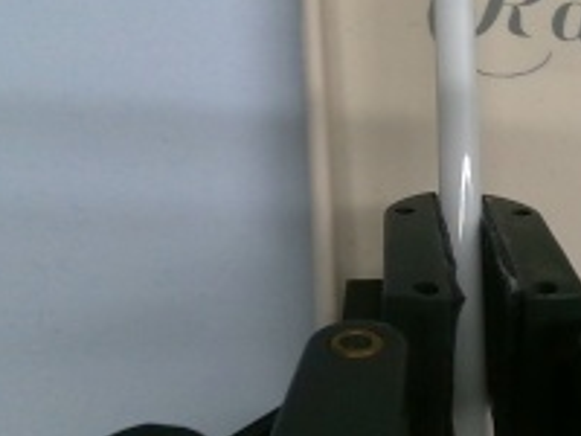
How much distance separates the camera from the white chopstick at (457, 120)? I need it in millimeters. 107 millimeters
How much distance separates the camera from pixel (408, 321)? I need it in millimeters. 77 millimeters
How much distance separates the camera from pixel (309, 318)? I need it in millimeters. 110 millimeters
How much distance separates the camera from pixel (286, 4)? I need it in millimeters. 135 millimeters
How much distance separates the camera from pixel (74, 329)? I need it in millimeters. 106 millimeters
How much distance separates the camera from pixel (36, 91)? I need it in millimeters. 121 millimeters
